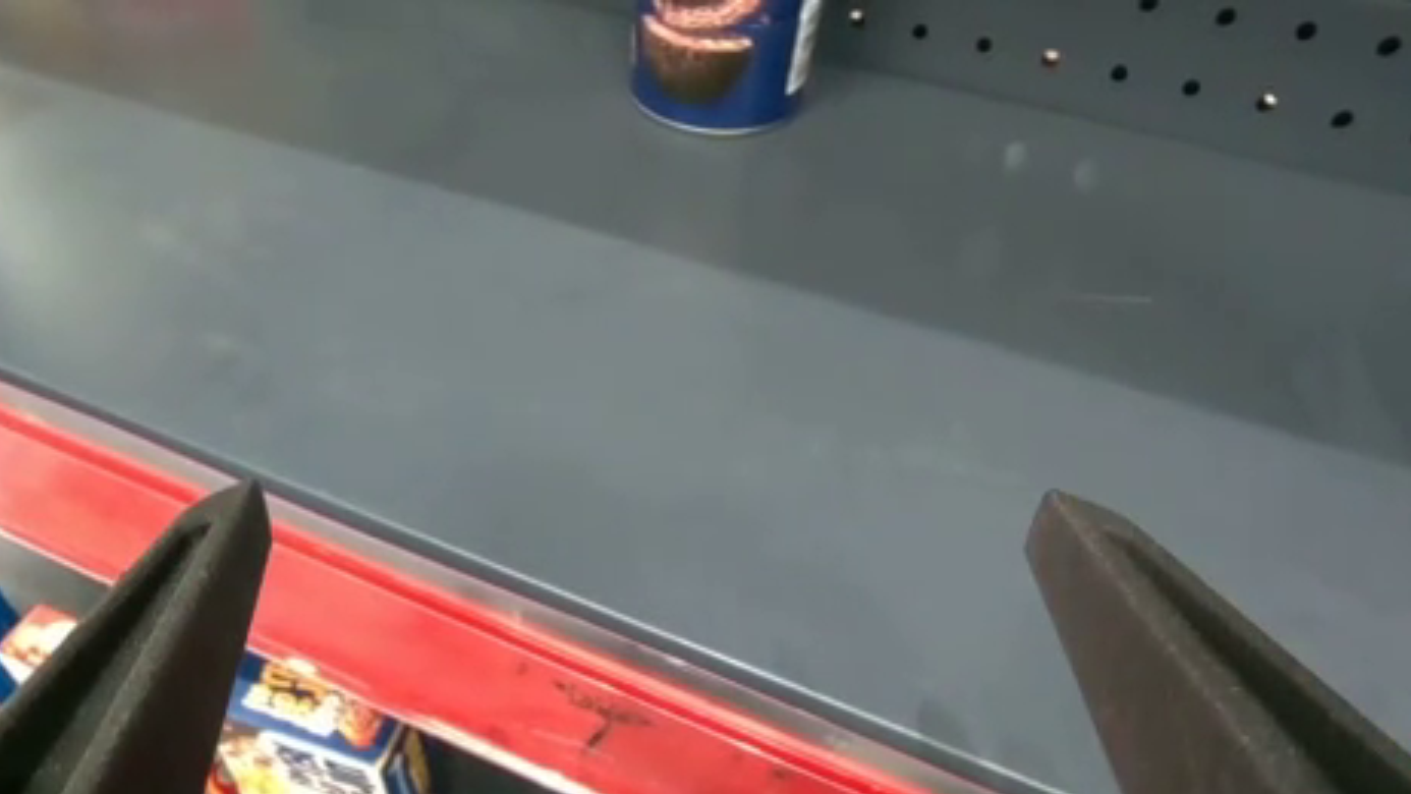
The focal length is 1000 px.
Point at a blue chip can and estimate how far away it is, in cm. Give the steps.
Pixel: (722, 50)
Edges: (633, 67), (807, 67)
Apparent size = 807 − 633 = 174 px
True size ≈ 6.3 cm
Depth = focal length × true size ÷ apparent size = 1000 × 6.3 ÷ 174 = 36.2 cm
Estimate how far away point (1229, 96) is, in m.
0.362
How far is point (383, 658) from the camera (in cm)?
26.4
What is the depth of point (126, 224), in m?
0.332
